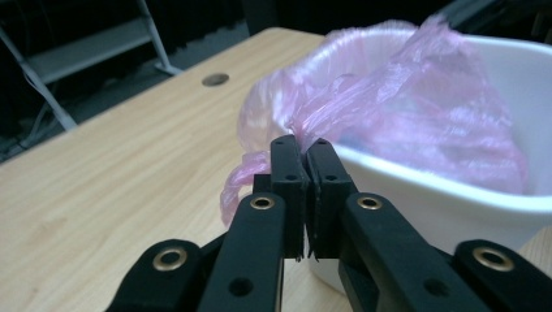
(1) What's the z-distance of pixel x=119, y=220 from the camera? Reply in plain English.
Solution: It's 11.6 inches away.
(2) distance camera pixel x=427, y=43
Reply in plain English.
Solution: 6.6 inches, roughly.
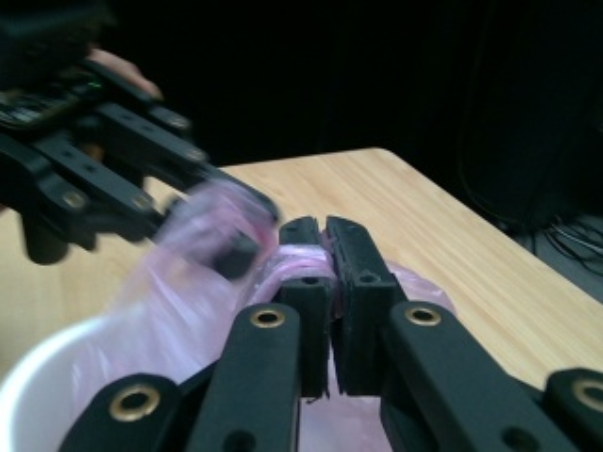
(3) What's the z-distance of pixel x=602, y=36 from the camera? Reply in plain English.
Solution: It's 49.7 inches away.
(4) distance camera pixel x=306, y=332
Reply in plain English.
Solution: 3.1 inches, roughly.
